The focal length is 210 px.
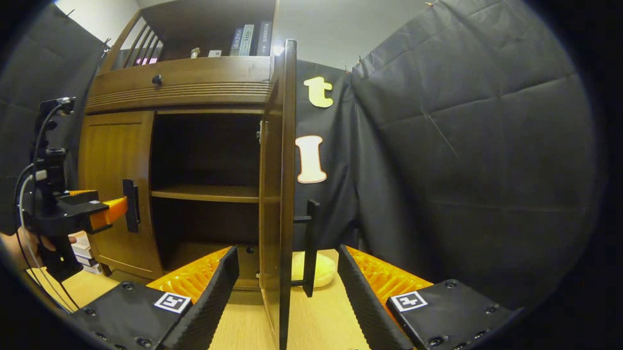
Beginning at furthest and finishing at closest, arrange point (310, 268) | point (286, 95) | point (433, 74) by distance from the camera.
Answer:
point (433, 74) → point (310, 268) → point (286, 95)

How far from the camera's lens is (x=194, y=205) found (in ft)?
2.372

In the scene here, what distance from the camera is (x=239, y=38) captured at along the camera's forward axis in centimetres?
56.0

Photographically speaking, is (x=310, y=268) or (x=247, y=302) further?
(x=247, y=302)

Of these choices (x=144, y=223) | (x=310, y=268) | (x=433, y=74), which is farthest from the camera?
(x=433, y=74)

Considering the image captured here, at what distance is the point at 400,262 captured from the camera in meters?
0.839

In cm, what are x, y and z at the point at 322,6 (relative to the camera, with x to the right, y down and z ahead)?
(17.0, -178.2, 133.6)

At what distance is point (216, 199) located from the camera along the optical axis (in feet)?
1.419

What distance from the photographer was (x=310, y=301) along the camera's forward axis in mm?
542

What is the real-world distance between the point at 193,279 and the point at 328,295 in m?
0.633

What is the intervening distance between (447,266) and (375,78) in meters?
1.137

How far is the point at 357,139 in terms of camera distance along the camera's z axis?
4.204 ft

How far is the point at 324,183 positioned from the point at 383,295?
1.245m

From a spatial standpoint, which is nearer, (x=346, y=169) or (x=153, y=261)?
(x=153, y=261)

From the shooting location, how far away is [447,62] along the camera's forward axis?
558 mm

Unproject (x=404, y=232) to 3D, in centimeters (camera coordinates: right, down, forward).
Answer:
(43.2, 29.9, 85.6)

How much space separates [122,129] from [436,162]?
98.9cm

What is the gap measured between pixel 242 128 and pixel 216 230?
487 millimetres

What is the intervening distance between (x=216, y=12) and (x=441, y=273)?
1.468 m

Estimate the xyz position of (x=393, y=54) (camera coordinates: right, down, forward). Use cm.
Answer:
(46.9, -72.1, 88.1)

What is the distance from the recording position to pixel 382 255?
0.939m

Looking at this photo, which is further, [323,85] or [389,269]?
[323,85]

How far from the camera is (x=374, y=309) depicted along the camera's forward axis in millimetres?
72
